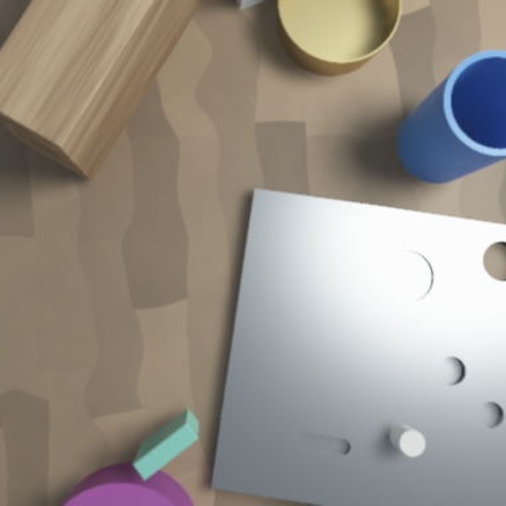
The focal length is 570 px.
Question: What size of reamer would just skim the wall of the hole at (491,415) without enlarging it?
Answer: 1.8 cm.

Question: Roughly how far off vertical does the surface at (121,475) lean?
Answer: 0°.

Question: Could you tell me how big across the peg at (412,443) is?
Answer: 1.7 cm.

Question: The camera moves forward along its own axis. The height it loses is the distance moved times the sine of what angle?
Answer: 83°.

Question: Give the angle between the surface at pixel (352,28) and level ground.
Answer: 0°.

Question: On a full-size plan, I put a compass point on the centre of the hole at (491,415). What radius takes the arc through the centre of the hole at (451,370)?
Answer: 4.1 cm.

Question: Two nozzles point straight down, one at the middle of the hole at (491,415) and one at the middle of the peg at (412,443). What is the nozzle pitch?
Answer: 6.5 cm.

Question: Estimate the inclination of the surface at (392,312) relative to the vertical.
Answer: 90°.

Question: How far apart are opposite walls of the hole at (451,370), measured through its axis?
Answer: 2.0 cm.

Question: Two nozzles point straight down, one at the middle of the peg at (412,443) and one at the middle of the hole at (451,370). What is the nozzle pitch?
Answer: 5.9 cm.

